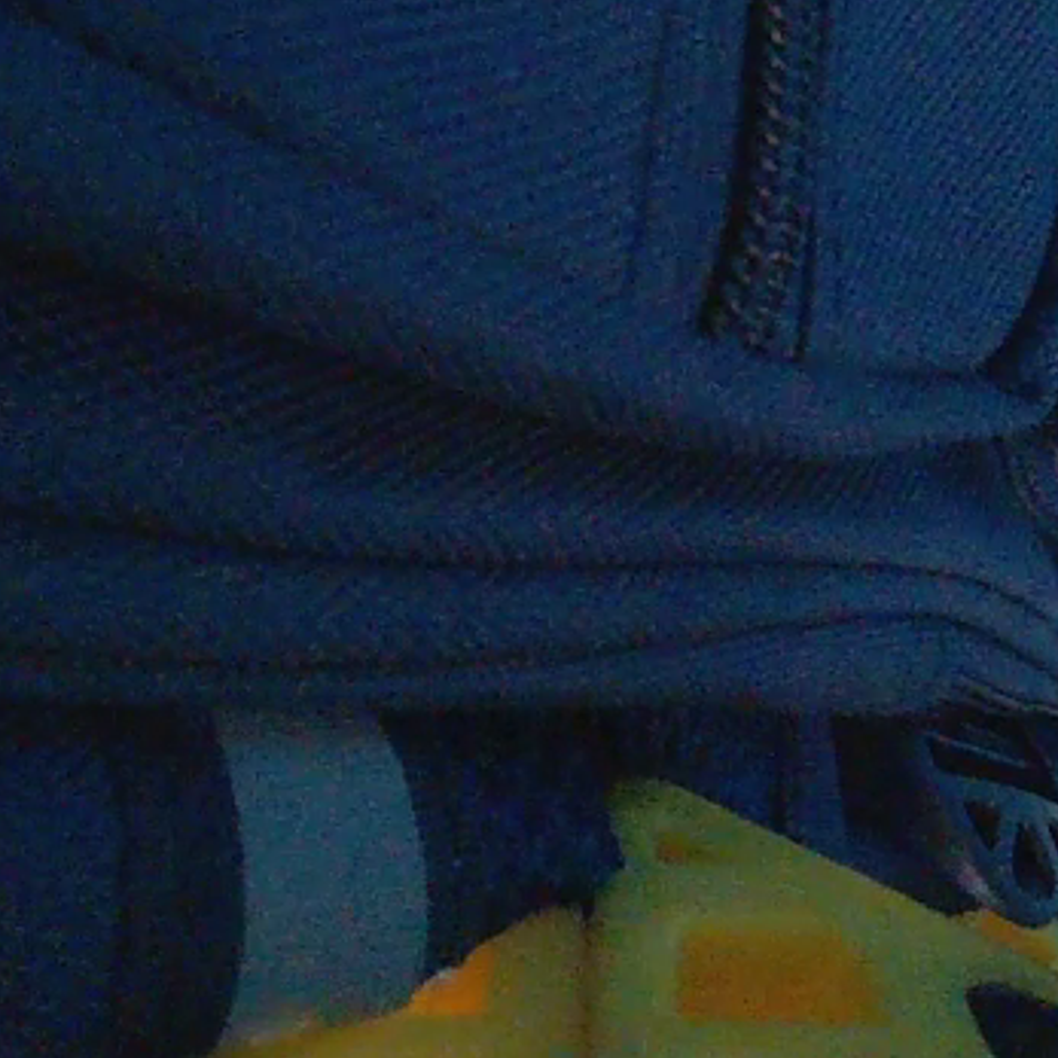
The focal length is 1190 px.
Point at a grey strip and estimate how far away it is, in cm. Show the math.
Location: (324, 858)
Edges: (320, 724), (329, 1013)
Span in the image = sqrt((329 - 320)**2 + (1013 - 724)**2) = 289 px
Physical span ~ 1.4 cm
Distance = focal length * physical span / span in the image = 1190 * 1.4 / 289 = 5.8 cm
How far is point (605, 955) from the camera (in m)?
0.066
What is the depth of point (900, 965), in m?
0.065
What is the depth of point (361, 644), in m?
0.064
